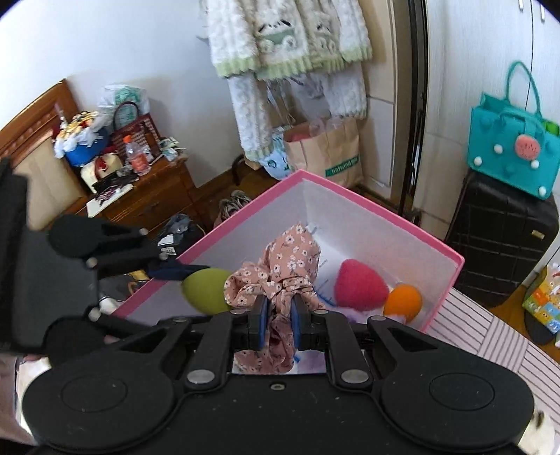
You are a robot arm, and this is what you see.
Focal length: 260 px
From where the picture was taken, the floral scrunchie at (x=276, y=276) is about 15 cm away.
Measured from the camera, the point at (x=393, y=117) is 95 cm away.
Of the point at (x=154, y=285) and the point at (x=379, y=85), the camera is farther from the point at (x=379, y=85).
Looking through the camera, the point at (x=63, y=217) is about 15 cm away.
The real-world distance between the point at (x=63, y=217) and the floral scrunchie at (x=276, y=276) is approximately 16 cm.
